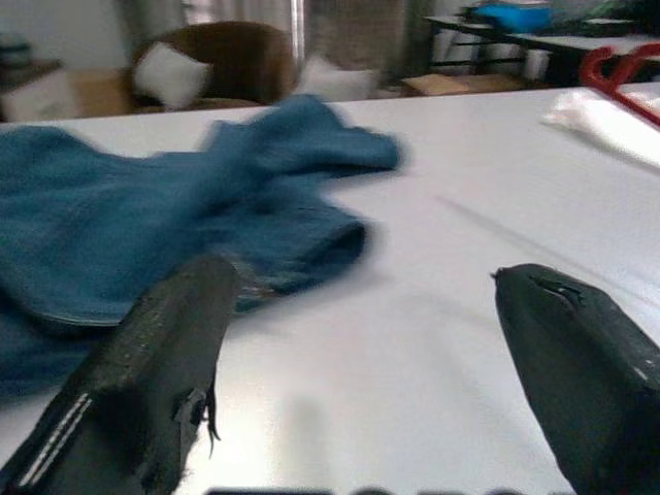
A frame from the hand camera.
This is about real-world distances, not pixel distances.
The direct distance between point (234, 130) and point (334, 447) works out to twenty-six centimetres.
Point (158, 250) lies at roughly twenty-three centimetres from the camera.
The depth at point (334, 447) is sixteen centimetres.
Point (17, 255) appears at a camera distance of twenty centimetres.
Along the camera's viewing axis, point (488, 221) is thirty-one centimetres out.
